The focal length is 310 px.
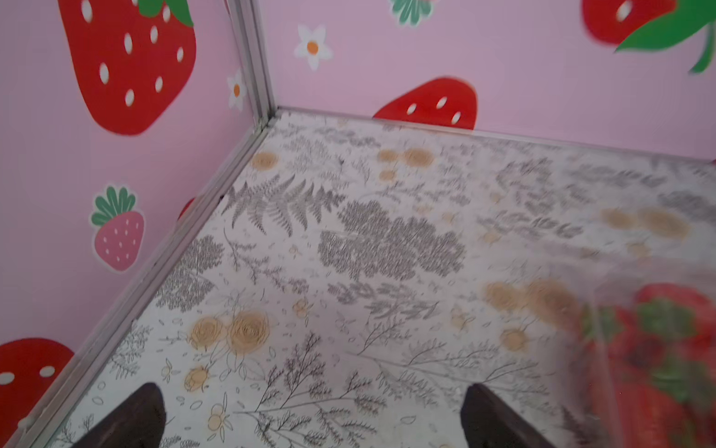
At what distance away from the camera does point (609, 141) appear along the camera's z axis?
0.446 m

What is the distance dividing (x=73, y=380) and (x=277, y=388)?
0.185 metres

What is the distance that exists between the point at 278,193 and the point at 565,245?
327 millimetres

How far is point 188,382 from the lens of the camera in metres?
0.249

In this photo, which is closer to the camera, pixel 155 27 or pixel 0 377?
pixel 0 377

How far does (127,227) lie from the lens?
13.93 inches

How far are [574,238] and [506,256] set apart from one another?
0.254 feet

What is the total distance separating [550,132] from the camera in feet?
1.470

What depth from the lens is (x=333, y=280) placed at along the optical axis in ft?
1.038

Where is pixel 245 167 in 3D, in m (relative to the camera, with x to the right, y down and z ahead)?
(-0.166, -0.076, 0.431)

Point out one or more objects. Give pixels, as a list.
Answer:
- strawberry box [674, 364]

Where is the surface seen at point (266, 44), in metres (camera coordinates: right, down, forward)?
(-0.130, -0.235, 0.415)

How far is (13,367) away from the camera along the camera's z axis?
25.2 cm

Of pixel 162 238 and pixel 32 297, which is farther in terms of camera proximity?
pixel 162 238

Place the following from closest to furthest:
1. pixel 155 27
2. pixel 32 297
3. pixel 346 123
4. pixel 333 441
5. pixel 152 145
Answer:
pixel 333 441 < pixel 32 297 < pixel 155 27 < pixel 152 145 < pixel 346 123

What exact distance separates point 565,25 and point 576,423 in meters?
0.370

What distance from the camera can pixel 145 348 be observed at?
264 millimetres

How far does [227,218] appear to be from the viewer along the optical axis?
36.8cm
